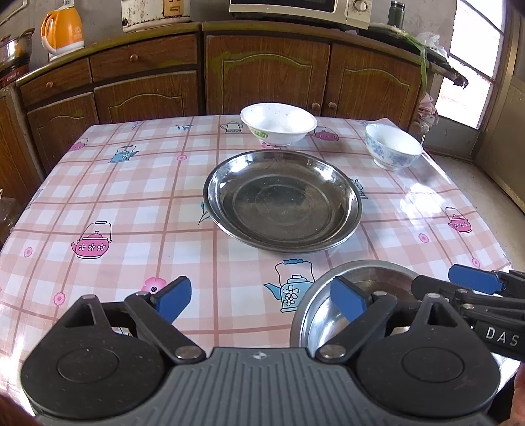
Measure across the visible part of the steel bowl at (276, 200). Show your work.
Actual size ~ 20.7 cm
Edge pixels: (203, 193), (361, 209)
Apparent size = sqrt((361 - 203)**2 + (209 - 193)**2) = 159 px
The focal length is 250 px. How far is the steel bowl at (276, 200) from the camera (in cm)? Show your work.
Depth = focal length * actual size / apparent size = 250 * 20.7 / 159 = 32.5 cm
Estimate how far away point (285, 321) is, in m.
0.229
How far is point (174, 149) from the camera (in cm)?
44.1
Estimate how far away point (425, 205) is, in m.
0.369
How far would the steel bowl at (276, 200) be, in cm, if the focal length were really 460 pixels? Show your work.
Depth = focal length * actual size / apparent size = 460 * 20.7 / 159 = 59.9 cm
